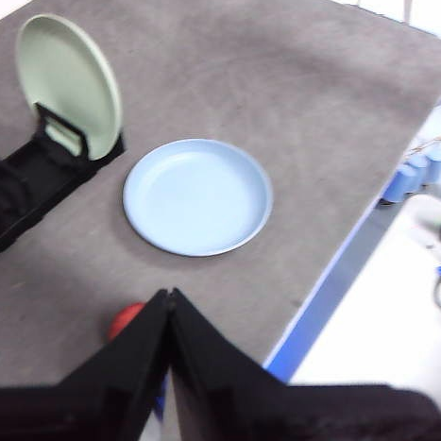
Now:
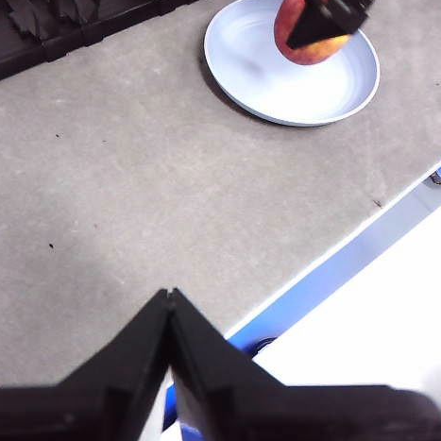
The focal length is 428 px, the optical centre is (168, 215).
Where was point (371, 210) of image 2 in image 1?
[292, 311]
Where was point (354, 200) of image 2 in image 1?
[276, 306]
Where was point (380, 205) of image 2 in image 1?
[298, 305]
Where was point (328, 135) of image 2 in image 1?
[243, 253]
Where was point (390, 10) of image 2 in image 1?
[272, 124]
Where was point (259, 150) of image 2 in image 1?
[191, 282]
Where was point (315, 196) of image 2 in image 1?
[245, 311]
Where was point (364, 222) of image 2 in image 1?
[288, 324]
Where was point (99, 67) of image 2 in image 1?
[46, 243]
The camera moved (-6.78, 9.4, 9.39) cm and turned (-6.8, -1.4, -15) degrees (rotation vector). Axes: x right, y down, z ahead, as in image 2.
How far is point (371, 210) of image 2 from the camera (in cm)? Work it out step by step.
Same point in image 1: (292, 311)
Lens distortion: small
Corrected for the turn = (292, 311) rotated by (6.8, 1.4, 15) degrees = (278, 289)
Disparity in x = 278 - 371 = -93 px
Pixels from centre = 278 - 168 = 110 px
Depth = (focal length * move right - pixels from centre * move ahead) / disparity = (428 * (-6.78) - 110 * 9.39) / (-93) = (-2901.84 - 1032.9) / (-93) = -3934.74 / (-93) = 42.3 cm
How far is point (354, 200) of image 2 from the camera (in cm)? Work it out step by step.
Same point in image 1: (276, 306)
Lens distortion: small
Corrected for the turn = (276, 306) rotated by (6.8, 1.4, 15) degrees = (264, 281)
Disparity in x = 264 - 354 = -90 px
Pixels from centre = 264 - 168 = 96 px
Depth = (focal length * move right - pixels from centre * move ahead) / disparity = (428 * (-6.78) - 96 * 9.39) / (-90) = (-2901.84 - 901.44) / (-90) = -3803.28 / (-90) = 42.3 cm
